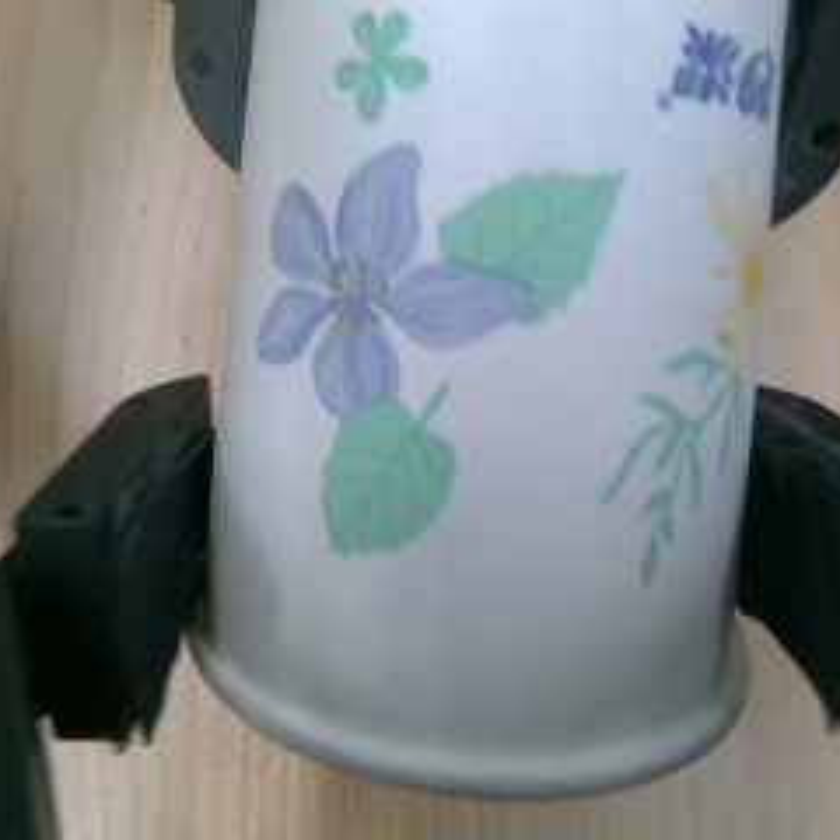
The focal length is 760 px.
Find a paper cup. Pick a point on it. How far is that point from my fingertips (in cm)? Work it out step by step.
Where the fingertips would meet: at (452, 434), depth: about 11.2 cm
Paper cup: at (463, 631), depth: about 7.0 cm
Forward = object depth - fingertip depth = 7.0 - 11.2 = -4.2 cm
Right of the fingertips: about -0.3 cm
Down from the fingertips: about 1.8 cm
Straight-line distance = sqrt(forward^2 + right^2 + down^2) = sqrt((-4.2)^2 + (-0.3)^2 + 1.8^2) = 4.6 cm
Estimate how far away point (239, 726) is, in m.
0.165
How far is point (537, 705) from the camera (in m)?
0.071
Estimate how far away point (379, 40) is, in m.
0.065
